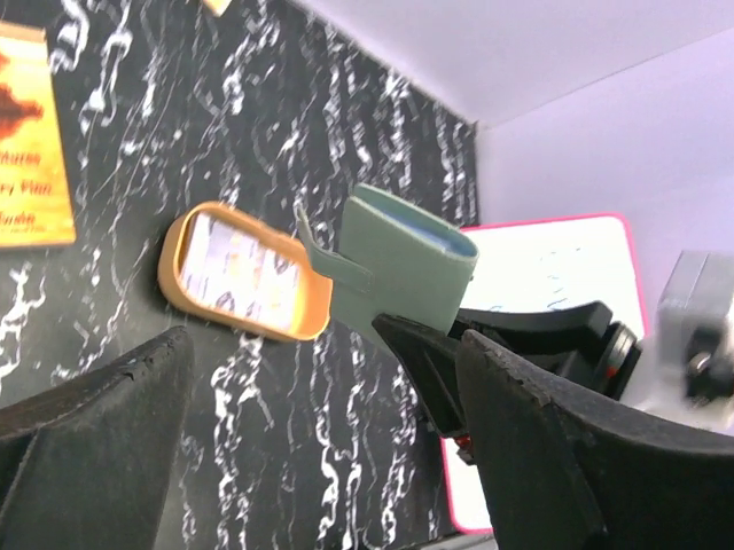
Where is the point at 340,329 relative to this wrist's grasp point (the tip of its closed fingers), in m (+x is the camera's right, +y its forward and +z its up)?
(-0.021, 0.469, -0.049)

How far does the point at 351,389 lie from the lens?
617 mm

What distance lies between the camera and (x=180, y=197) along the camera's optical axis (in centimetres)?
48.1

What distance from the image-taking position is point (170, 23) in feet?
1.654

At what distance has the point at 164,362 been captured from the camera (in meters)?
0.121

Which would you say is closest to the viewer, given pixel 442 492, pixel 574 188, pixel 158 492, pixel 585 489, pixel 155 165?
pixel 585 489

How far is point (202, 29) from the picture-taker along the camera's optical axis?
0.535 metres

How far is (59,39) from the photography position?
415 mm

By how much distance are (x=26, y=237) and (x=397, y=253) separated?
0.287 meters

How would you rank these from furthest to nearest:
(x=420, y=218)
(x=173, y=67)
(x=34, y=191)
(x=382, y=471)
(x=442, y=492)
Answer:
(x=442, y=492), (x=382, y=471), (x=173, y=67), (x=34, y=191), (x=420, y=218)

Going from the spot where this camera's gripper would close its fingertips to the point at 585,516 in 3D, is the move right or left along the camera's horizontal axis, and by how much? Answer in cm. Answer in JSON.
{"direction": "right", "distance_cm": 4.6}

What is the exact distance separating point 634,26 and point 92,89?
748mm

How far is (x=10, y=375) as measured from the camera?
349 mm

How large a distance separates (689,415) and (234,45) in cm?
56.2

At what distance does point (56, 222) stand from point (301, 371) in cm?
29.4

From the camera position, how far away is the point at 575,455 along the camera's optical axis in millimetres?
80

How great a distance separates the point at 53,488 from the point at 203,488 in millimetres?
425

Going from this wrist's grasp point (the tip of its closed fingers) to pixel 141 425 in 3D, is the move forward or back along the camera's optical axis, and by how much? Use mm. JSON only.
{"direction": "back", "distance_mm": 43}

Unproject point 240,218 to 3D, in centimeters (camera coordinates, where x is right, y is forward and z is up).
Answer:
(-12.6, 48.2, 5.6)

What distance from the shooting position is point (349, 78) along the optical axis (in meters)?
0.715

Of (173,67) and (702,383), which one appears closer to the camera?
(702,383)

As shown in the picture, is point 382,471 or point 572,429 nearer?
point 572,429

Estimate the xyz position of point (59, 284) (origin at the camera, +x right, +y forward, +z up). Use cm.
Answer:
(-25.1, 38.4, -0.8)

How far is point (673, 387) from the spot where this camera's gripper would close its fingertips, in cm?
14.4

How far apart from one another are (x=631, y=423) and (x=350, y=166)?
63.3 centimetres

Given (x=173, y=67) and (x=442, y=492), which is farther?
(x=442, y=492)

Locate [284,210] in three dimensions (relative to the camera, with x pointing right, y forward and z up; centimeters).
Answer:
(-9.8, 58.1, 7.6)
